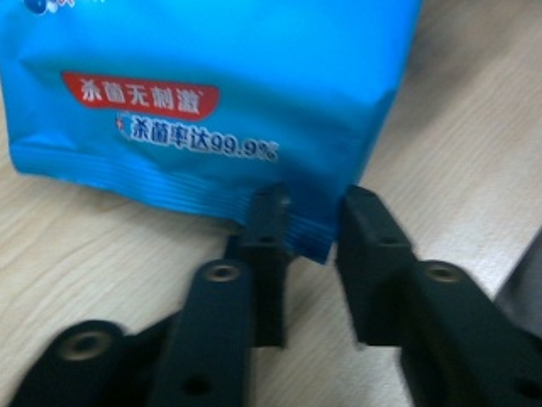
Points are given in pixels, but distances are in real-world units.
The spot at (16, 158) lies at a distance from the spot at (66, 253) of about 38 mm.
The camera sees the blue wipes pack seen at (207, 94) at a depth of 101 mm.
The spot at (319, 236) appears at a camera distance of 102 mm.
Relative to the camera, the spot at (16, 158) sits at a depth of 113 mm.
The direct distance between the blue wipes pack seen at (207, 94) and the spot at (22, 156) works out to 61 mm.
